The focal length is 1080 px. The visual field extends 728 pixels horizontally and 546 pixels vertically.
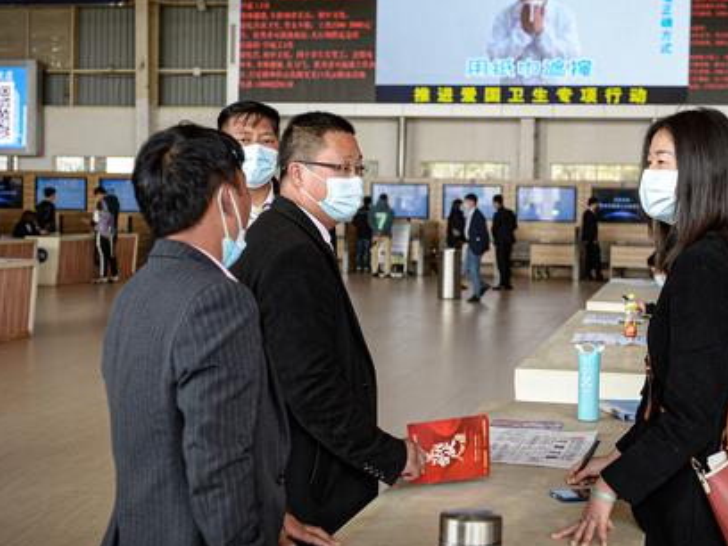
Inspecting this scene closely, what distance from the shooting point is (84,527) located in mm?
4404

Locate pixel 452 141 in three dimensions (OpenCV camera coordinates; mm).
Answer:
(1612, -2393, 19654)

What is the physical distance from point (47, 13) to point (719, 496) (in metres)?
21.1

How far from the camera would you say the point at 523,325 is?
11282 mm

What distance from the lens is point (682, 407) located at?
1773 mm

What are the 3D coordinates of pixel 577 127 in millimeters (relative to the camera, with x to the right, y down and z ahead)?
(3793, -2588, 19050)

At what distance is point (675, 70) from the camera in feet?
56.1

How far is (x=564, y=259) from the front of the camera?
61.1ft

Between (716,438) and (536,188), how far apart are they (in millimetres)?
17259

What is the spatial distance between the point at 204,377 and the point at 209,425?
0.07 metres

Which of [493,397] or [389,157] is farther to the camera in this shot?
[389,157]

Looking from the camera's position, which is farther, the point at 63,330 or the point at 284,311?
the point at 63,330

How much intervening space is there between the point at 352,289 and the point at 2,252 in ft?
15.6

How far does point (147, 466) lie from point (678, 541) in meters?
0.90

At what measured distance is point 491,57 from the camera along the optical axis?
1795 centimetres

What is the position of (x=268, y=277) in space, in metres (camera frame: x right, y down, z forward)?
(-0.19, 0.01, 2.17)

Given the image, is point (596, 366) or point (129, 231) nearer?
point (596, 366)

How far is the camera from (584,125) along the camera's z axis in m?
19.0

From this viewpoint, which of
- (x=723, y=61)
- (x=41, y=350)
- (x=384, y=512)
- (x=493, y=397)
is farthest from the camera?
(x=723, y=61)

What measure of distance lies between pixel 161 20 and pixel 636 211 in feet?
31.4

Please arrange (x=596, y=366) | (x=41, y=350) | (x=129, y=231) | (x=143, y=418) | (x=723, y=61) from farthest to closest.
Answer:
(x=129, y=231)
(x=723, y=61)
(x=41, y=350)
(x=596, y=366)
(x=143, y=418)

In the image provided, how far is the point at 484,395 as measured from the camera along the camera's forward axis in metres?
7.23

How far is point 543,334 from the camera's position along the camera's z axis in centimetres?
1057
